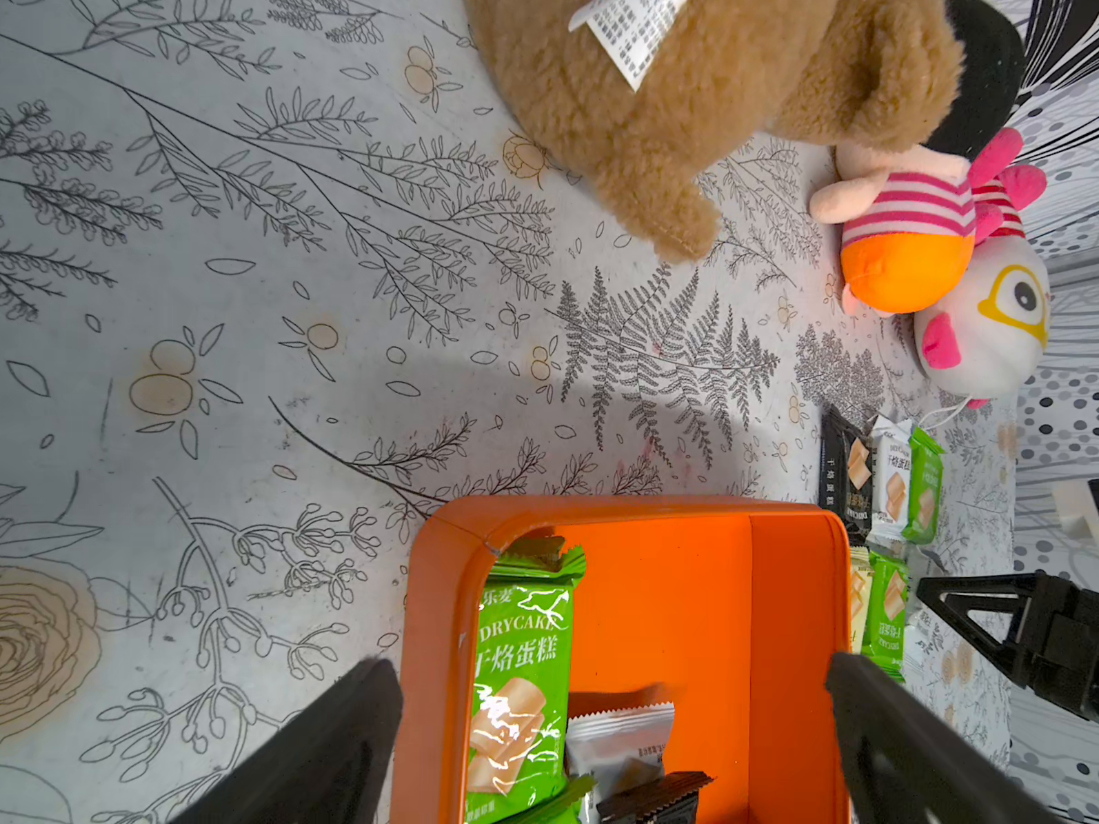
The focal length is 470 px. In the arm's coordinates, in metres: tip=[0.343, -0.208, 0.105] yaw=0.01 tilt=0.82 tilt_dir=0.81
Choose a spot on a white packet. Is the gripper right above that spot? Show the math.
White packet: at (616, 742)
Where the gripper would land: (487, 603)
Gap right in the picture ≈ 0.062 m
Gap up in the picture ≈ -0.067 m
Picture right, in the arm's axes = (cos(yaw), sin(yaw)) = (cos(0.01), sin(0.01)) = (1.000, 0.010)
Picture up, in the arm's axes = (-sin(yaw), cos(yaw)) = (-0.010, 1.000)
Move = gap right × picture right + gap up × picture up = 0.062 × (1.000, 0.010) + (-0.067) × (-0.010, 1.000) = (0.063, -0.066) m
New position = tip + move = (0.343, -0.208) + (0.063, -0.066) = (0.406, -0.274) m
Distance to move = √(0.063² + (-0.066)²) = 0.091 m
Lined up (within 0.02 m)? 0.091 ≥ 0.02, so no
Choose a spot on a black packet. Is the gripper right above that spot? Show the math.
Black packet: at (841, 494)
Where the gripper would land: (487, 603)
Gap right in the picture ≈ 0.245 m
Gap up in the picture ≈ 0.017 m
Picture right, in the arm's axes = (cos(yaw), sin(yaw)) = (cos(0.01), sin(0.01)) = (1.000, 0.010)
Picture up, in the arm's axes = (-sin(yaw), cos(yaw)) = (-0.010, 1.000)
Move = gap right × picture right + gap up × picture up = 0.245 × (1.000, 0.010) + 0.017 × (-0.010, 1.000) = (0.245, 0.019) m
New position = tip + move = (0.343, -0.208) + (0.245, 0.019) = (0.588, -0.189) m
Distance to move = √(0.245² + 0.019²) = 0.246 m
Lined up (within 0.02 m)? 0.246 ≥ 0.02, so no
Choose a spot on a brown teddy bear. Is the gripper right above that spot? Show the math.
Brown teddy bear: at (823, 69)
Where the gripper would land: (487, 603)
Gap right in the picture ≈ 0.142 m
Gap up in the picture ≈ 0.206 m
Picture right, in the arm's axes = (cos(yaw), sin(yaw)) = (cos(0.01), sin(0.01)) = (1.000, 0.010)
Picture up, in the arm's axes = (-sin(yaw), cos(yaw)) = (-0.010, 1.000)
Move = gap right × picture right + gap up × picture up = 0.142 × (1.000, 0.010) + 0.206 × (-0.010, 1.000) = (0.140, 0.207) m
New position = tip + move = (0.343, -0.208) + (0.140, 0.207) = (0.483, -0.001) m
Distance to move = √(0.140² + 0.207²) = 0.250 m
Lined up (within 0.02 m)? 0.250 ≥ 0.02, so no
